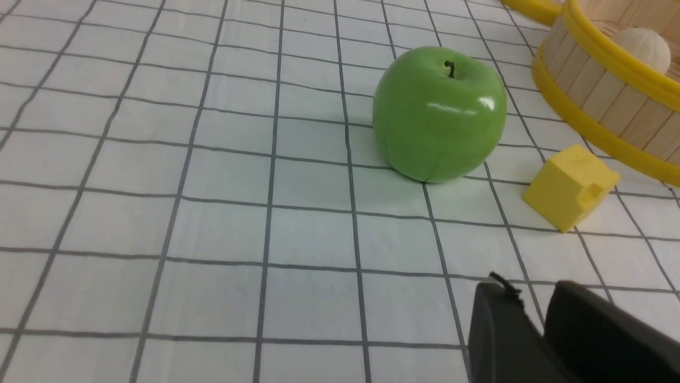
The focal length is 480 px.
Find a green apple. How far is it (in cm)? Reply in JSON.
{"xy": [440, 92], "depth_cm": 25.5}
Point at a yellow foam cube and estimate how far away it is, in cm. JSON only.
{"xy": [572, 185], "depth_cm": 28.0}
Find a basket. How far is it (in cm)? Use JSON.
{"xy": [614, 99], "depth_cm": 35.2}
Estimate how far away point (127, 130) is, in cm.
27.5
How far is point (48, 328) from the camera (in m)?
0.190
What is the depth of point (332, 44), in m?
0.391
